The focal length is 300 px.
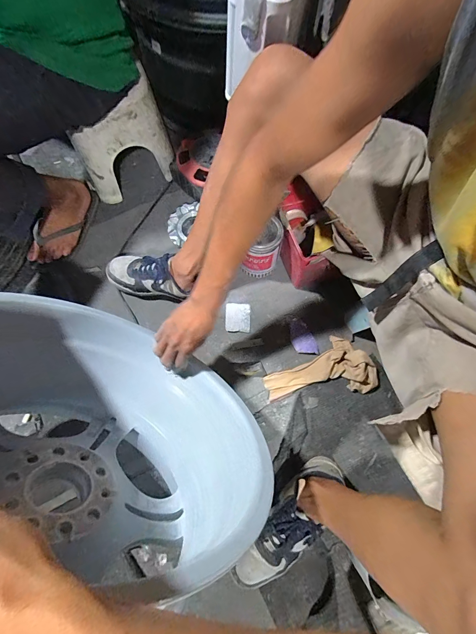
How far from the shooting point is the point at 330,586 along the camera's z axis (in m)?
0.548

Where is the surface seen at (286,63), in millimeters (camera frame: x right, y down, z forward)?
(62, -325, 379)

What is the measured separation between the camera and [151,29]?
639 millimetres

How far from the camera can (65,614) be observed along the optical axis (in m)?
0.126

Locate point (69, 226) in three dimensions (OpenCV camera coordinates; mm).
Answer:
(-420, -226, 742)

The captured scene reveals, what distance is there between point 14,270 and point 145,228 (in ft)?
1.064

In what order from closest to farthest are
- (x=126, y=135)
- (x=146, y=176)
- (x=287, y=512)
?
(x=287, y=512) → (x=126, y=135) → (x=146, y=176)

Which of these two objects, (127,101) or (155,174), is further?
(155,174)

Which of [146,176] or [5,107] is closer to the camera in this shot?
[5,107]

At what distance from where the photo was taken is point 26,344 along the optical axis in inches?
18.46

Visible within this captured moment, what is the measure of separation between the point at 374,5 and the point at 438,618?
444mm

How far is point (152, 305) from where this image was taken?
2.354ft

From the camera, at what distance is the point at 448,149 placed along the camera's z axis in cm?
24.6

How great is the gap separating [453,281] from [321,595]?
593 mm

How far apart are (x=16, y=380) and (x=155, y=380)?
22.3cm

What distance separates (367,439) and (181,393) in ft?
1.300

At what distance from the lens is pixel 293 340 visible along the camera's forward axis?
2.277 feet

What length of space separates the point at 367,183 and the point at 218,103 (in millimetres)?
582

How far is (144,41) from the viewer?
68.4 cm

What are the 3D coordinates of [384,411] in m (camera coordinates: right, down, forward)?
(0.314, 0.204, 0.637)

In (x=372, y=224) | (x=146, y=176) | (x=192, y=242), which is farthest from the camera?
(x=146, y=176)

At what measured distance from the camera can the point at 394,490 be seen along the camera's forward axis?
1.904 ft

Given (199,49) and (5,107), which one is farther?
(199,49)
